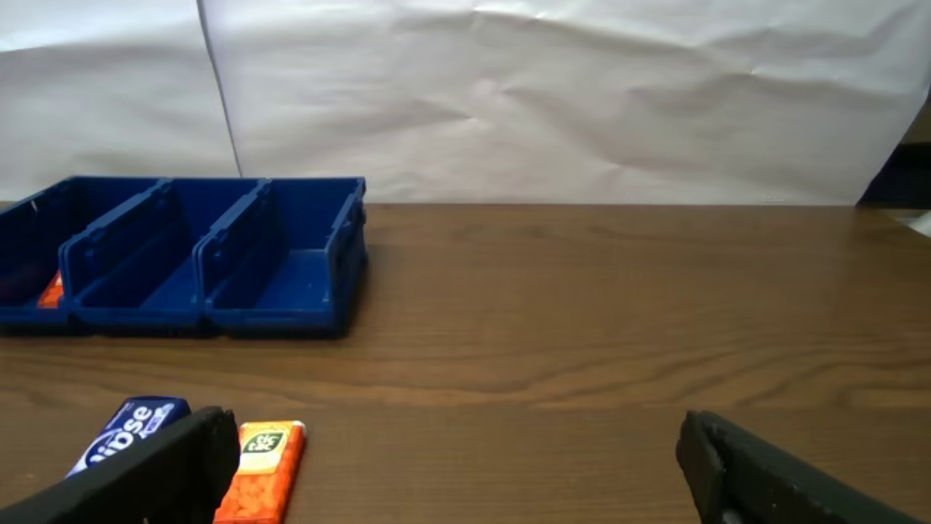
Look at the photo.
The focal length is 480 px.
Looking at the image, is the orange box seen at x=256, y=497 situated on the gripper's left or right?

left

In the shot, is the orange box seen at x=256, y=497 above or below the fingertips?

below

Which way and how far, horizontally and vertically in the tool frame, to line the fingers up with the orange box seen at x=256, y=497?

left by 0.108 meters, down by 0.146 meters

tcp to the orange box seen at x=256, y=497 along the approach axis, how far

0.083 meters

